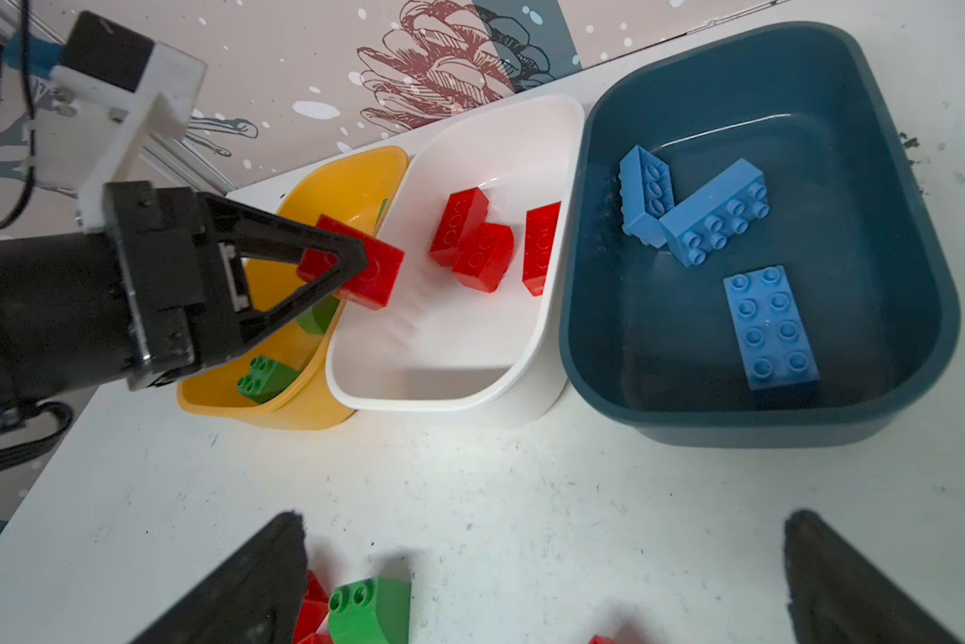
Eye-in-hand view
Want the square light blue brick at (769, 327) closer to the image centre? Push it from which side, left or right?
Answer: right
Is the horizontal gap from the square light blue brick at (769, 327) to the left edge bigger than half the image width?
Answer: yes
